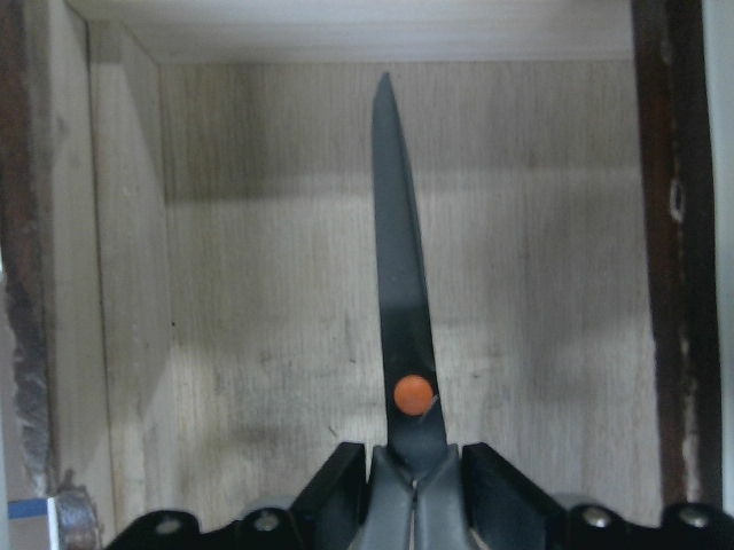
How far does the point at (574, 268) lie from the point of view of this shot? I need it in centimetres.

21.1

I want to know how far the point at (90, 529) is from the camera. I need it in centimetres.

14.7

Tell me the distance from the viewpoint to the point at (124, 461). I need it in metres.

0.160

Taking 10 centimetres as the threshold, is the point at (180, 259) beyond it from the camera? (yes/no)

Yes.

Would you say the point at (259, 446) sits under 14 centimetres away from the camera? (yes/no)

No.

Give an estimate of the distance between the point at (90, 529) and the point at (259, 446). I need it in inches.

2.6

